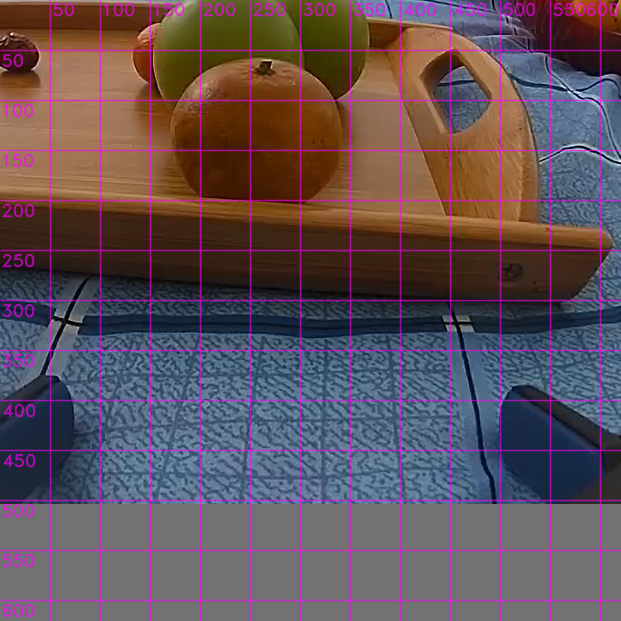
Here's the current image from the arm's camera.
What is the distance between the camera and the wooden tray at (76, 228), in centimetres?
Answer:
About 18.5 cm from the camera.
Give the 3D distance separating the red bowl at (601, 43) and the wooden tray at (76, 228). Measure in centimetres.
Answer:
38.1 cm or so.
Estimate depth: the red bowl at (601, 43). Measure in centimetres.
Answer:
The depth is 42.5 cm.
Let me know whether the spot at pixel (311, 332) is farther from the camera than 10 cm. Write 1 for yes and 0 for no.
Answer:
1
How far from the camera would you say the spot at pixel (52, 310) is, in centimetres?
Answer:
It's about 17.9 cm away.
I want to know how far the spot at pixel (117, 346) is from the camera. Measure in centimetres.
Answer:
17.1 cm or so.
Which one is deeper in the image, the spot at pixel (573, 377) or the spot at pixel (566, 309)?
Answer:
The spot at pixel (566, 309) sits farther back.
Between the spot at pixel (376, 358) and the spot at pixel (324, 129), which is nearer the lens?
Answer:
The spot at pixel (376, 358) is closer.
